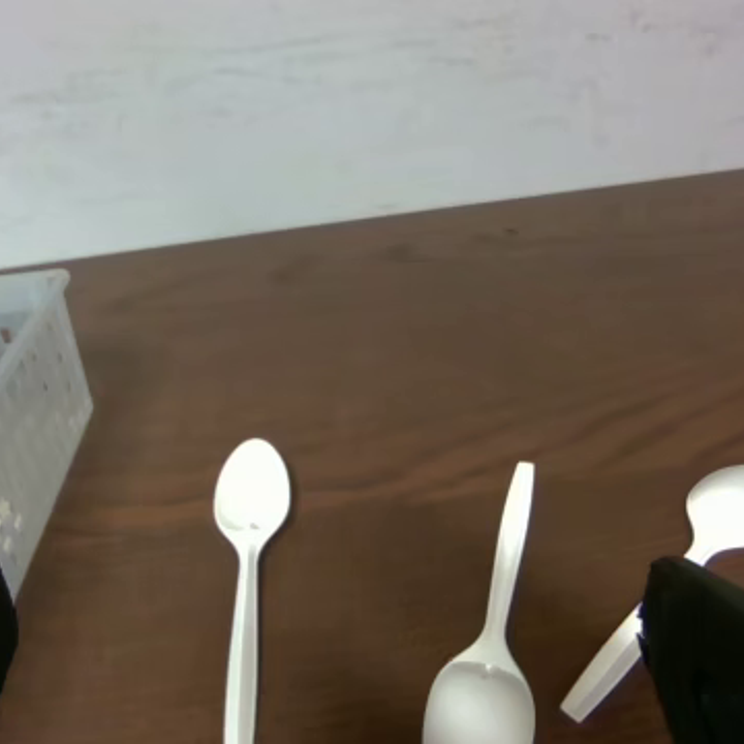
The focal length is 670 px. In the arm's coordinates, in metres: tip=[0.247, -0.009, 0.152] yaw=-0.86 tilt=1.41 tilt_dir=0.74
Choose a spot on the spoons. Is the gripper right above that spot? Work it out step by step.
Spoons: pixel (244, 579)
Going straight down, the gripper lands: below the image
Error right in the image ≈ -0.055 m
Error up in the image ≈ 0.141 m
Image right, in the arm's axes = (cos(yaw), sin(yaw)) = (cos(-0.86), sin(-0.86)) = (0.652, -0.758)
Image up, in the arm's axes = (-sin(yaw), cos(yaw)) = (0.758, 0.652)
Move = error right · image right + error up · image up = -0.055 · (0.652, -0.758) + 0.141 · (0.758, 0.652) = (0.071, 0.134) m
Target = tip + move = (0.247, -0.009) + (0.071, 0.134) = (0.318, 0.125) m
Length of the move = √(0.071² + 0.134²) = 0.152 m
Lined up (within 0.02 m)? 0.152 ≥ 0.02, so no
